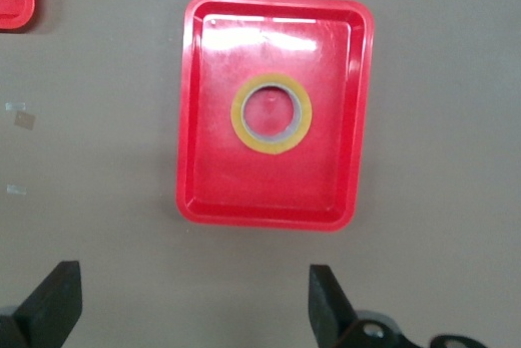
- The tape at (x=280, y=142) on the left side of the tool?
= no
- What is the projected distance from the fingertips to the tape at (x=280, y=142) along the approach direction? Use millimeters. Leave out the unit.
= 388
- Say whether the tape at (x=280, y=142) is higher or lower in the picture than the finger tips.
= higher
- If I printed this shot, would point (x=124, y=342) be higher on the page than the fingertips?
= no
